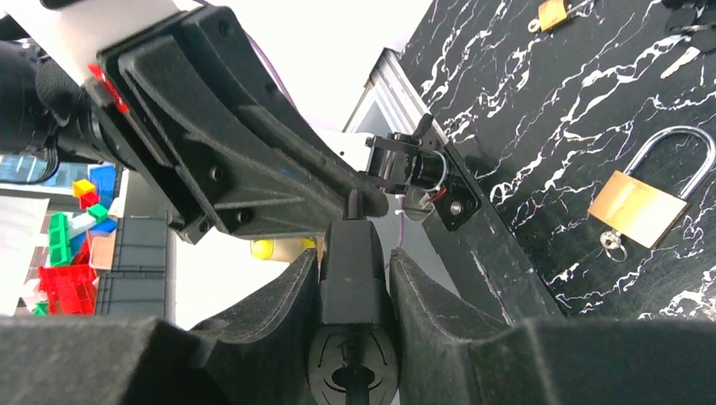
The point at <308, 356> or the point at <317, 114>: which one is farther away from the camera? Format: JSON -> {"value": "point at <317, 114>"}
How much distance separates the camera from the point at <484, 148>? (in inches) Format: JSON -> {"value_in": 20.6}
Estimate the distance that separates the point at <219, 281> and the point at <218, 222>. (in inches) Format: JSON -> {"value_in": 92.4}
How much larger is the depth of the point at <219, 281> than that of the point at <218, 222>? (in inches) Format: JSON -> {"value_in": 84.6}
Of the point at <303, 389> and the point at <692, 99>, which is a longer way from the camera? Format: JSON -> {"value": "point at <692, 99>"}
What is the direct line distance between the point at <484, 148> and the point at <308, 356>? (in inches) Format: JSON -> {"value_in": 18.7}
